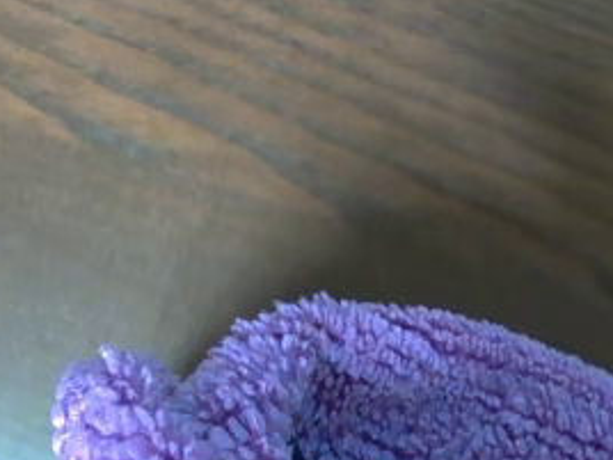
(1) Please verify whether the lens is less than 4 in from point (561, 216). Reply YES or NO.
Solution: NO
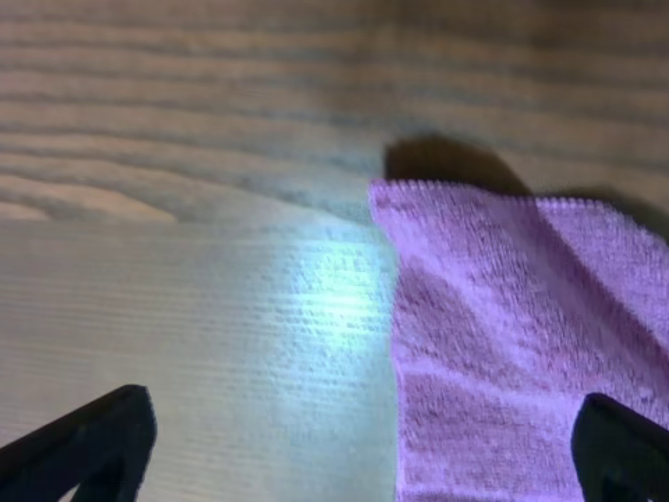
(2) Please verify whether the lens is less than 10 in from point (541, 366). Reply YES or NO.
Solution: YES
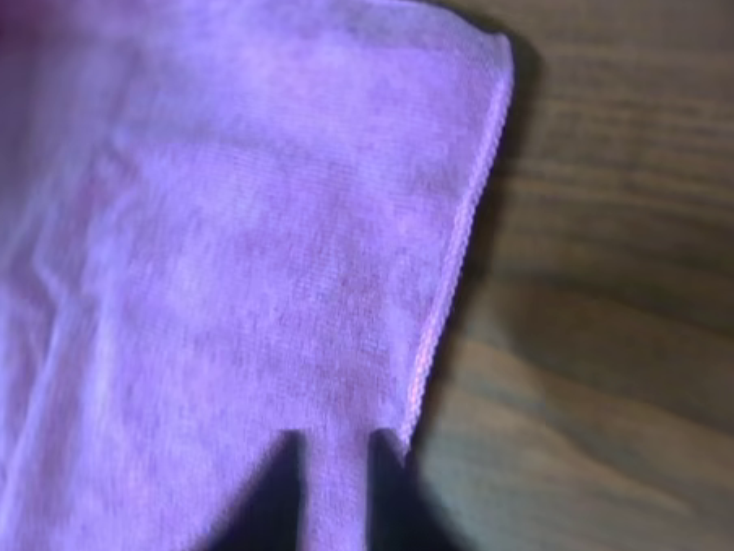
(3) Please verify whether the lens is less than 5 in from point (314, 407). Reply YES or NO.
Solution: NO
